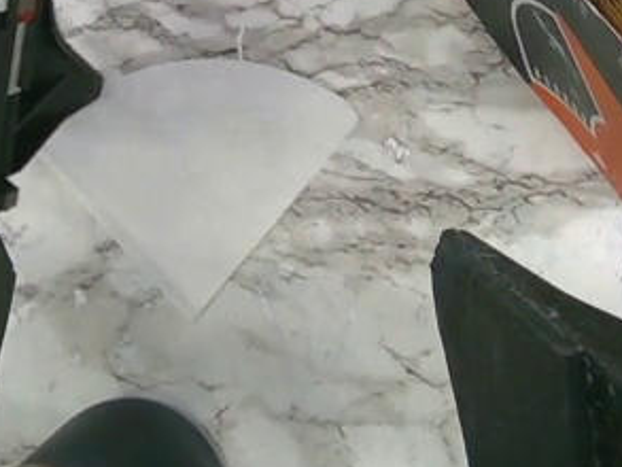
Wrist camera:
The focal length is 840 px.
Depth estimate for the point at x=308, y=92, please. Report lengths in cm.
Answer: Around 35.1cm.
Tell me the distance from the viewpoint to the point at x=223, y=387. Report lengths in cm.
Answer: It's 36.6cm away.
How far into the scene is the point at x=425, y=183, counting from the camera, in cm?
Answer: Its depth is about 33.9cm.
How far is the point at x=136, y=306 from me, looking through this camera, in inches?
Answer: 14.8in.
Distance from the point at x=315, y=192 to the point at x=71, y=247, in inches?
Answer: That's roughly 4.8in.
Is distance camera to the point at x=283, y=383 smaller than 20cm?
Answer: nope
